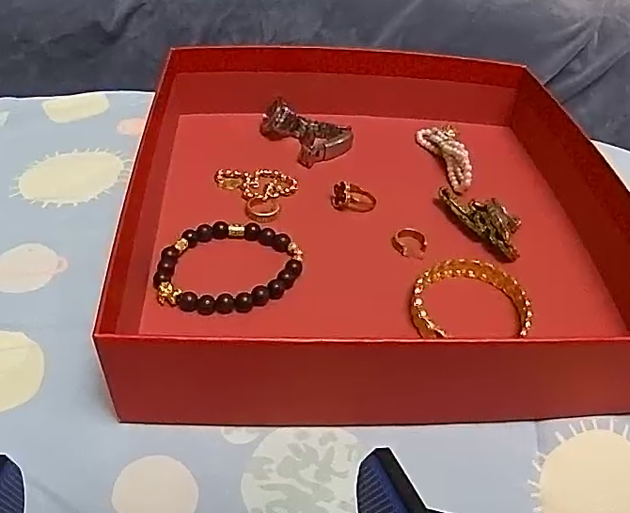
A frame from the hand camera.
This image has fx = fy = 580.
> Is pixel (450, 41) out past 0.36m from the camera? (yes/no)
yes
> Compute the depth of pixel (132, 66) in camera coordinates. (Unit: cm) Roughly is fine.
78cm
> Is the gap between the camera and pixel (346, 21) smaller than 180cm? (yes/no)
yes
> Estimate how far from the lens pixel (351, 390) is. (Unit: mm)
194mm
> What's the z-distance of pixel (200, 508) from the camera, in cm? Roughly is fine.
18cm
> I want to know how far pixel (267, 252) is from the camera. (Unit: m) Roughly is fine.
0.28m
